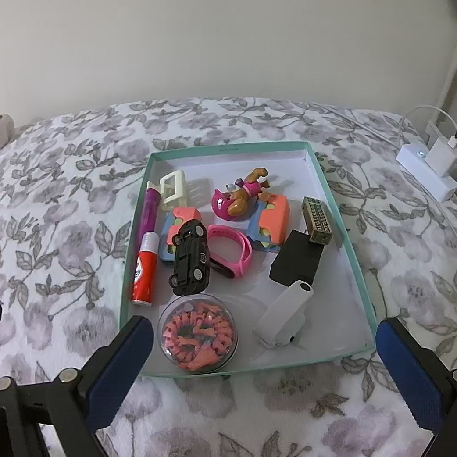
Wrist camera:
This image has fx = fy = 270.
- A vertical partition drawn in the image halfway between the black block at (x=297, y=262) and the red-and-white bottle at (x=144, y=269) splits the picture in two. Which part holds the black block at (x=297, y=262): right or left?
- Right.
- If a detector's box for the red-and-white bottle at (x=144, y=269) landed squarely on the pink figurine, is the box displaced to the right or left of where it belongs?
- Right.
